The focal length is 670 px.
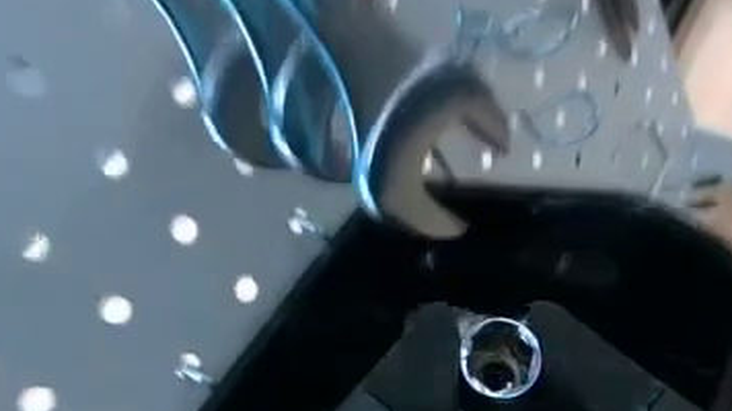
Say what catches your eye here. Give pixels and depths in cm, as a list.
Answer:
- socket (494, 358): 9.3 cm
- black bin (601, 266): 17.0 cm

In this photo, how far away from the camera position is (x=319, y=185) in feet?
0.656

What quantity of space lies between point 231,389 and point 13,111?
8.2 cm

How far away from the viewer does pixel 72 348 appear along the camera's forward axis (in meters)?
0.158

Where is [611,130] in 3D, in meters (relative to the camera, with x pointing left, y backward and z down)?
(-0.122, -0.319, -0.037)

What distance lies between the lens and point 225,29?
112 millimetres

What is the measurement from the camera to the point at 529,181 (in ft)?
0.894

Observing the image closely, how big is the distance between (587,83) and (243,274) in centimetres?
19.3

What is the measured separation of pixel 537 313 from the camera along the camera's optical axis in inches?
3.90

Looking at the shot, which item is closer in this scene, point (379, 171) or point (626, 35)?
point (379, 171)

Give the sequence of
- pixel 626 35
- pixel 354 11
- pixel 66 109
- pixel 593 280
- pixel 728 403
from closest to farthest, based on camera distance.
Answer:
pixel 354 11, pixel 728 403, pixel 66 109, pixel 593 280, pixel 626 35

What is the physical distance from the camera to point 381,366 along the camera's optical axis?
3.21 inches

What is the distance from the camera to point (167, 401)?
17.3 cm

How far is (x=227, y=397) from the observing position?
17.4 cm

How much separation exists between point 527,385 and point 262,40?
61mm

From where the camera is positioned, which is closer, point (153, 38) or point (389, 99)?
point (389, 99)

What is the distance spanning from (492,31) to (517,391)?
7.28 inches

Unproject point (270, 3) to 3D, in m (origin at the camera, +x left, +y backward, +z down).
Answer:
(0.013, -0.092, -0.027)
